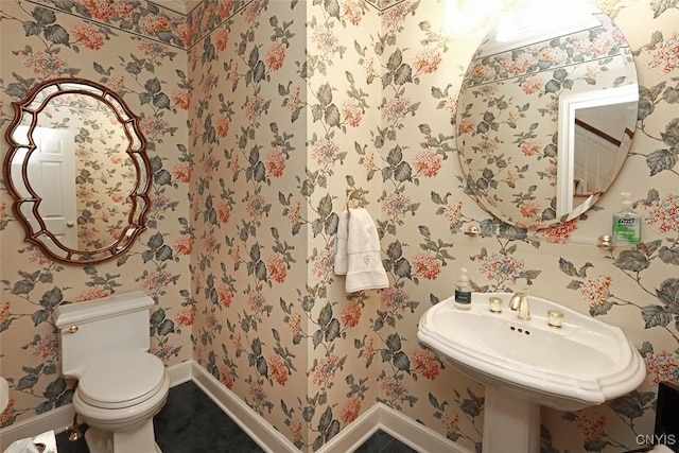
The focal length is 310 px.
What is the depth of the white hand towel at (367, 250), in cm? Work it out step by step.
Opposite edges: (364, 208), (364, 290)
Actual size ≈ 37.9 cm
Apparent size = 290 - 208 = 82 px
Depth = focal length · actual size / apparent size = 310 · 37.9 / 82 = 143.3 cm
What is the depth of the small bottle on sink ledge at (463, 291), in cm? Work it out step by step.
Opposite edges: (463, 268), (463, 309)
Actual size ≈ 17.3 cm
Apparent size = 309 - 268 = 41 px
Depth = focal length · actual size / apparent size = 310 · 17.3 / 41 = 130.8 cm
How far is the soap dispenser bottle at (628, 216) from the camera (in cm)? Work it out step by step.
Opposite edges: (627, 192), (626, 247)
Actual size ≈ 18.0 cm
Apparent size = √((627 - 626)² + (247 - 192)²) = 55 px
Depth = focal length · actual size / apparent size = 310 · 18.0 / 55 = 101.5 cm
